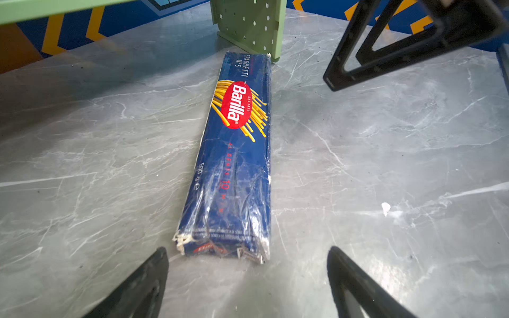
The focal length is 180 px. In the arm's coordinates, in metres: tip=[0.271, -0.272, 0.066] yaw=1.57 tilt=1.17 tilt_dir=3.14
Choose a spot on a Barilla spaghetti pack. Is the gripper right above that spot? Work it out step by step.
Barilla spaghetti pack: pixel (225, 221)
Where the gripper would land: (246, 276)
Error right in the picture ≈ -0.014 m
Error up in the picture ≈ 0.025 m
Picture right, in the arm's axes = (cos(yaw), sin(yaw)) = (cos(1.57), sin(1.57)) = (0.001, 1.000)
Picture up, in the arm's axes = (-sin(yaw), cos(yaw)) = (-1.000, 0.001)
Move = error right * picture right + error up * picture up = -0.014 * (0.001, 1.000) + 0.025 * (-1.000, 0.001) = (-0.025, -0.014) m
Target = tip + move = (0.271, -0.272) + (-0.025, -0.014) = (0.246, -0.286) m
Distance to move = sqrt((-0.025)^2 + (-0.014)^2) = 0.029 m
Lined up (within 0.02 m)? 0.029 >= 0.02, so no
